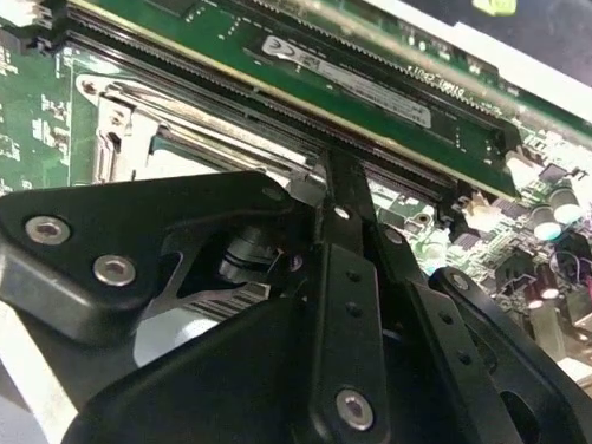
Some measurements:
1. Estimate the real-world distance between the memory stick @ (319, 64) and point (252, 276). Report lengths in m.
0.06
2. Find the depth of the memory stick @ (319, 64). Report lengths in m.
0.12
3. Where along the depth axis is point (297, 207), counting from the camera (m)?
0.12
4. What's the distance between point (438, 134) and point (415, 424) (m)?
0.08
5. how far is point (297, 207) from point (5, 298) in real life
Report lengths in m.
0.07
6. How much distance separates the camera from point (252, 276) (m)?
0.12
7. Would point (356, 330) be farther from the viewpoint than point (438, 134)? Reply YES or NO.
NO
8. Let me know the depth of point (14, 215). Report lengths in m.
0.07
